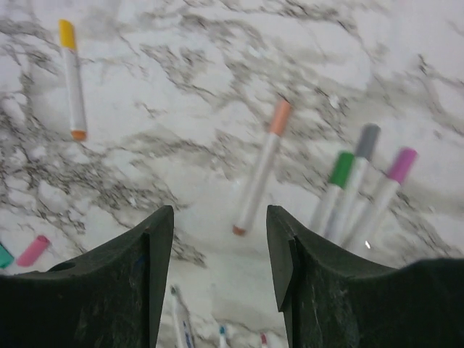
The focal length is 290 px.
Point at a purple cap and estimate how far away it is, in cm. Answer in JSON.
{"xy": [399, 170], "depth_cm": 23.1}
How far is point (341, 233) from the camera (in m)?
0.232
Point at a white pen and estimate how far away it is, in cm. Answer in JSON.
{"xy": [67, 29], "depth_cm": 28.3}
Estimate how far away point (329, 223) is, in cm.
23.3
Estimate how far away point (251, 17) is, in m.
0.268
